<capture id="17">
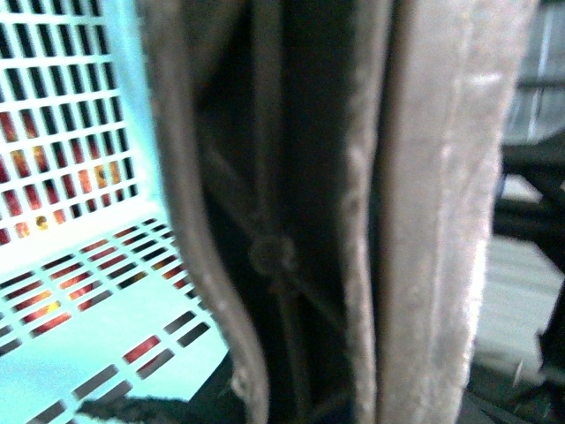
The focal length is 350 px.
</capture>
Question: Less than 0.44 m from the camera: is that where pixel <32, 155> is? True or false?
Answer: true

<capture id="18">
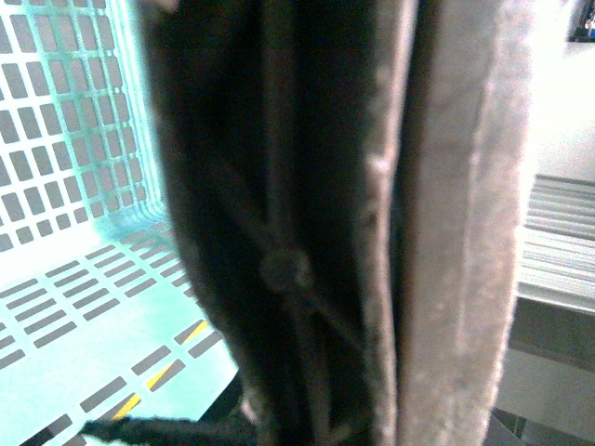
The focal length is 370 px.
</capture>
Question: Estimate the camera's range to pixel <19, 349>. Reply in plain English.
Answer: Somewhere near 0.218 m.

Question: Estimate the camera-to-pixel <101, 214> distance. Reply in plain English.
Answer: Around 0.307 m.

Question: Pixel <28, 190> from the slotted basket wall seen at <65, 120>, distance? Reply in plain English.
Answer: Straight line: 0.057 m.

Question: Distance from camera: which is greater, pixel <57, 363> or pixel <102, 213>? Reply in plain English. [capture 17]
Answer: Pixel <102, 213> is the more distant one.

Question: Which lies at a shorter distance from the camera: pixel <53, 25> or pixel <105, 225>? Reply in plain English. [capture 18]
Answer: pixel <53, 25>

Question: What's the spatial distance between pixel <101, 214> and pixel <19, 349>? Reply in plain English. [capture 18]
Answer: Around 0.122 m.

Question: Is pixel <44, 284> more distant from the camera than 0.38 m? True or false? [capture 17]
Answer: false

